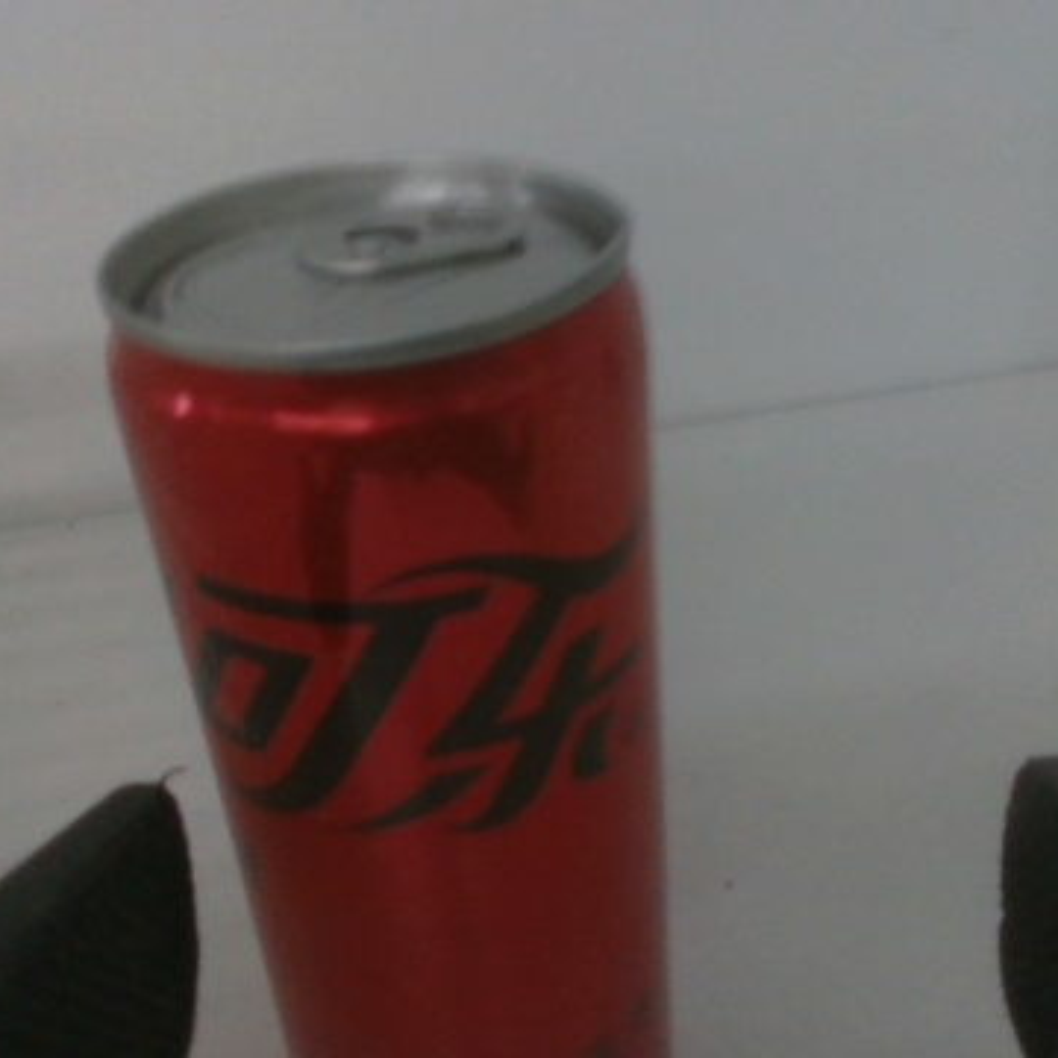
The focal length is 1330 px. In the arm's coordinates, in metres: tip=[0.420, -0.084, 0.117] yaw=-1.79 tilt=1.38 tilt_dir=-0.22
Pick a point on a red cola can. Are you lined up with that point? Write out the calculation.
Red cola can: at (389, 618)
Going straight down, the gripper lands: below the image
Gap right in the image ~ -0.020 m
Gap up in the image ~ 0.020 m
Image right, in the arm's axes = (cos(yaw), sin(yaw)) = (cos(-1.79), sin(-1.79)) = (-0.217, -0.976)
Image up, in the arm's axes = (-sin(yaw), cos(yaw)) = (0.976, -0.217)
Move = gap right * image right + gap up * image up = -0.020 * (-0.217, -0.976) + 0.020 * (0.976, -0.217) = (0.024, 0.015) m
New position = tip + move = (0.420, -0.084) + (0.024, 0.015) = (0.444, -0.069) m
Length of the move = sqrt(0.024**2 + 0.015**2) = 0.028 m
Lined up (within 0.02 m)? 0.028 >= 0.02, so no
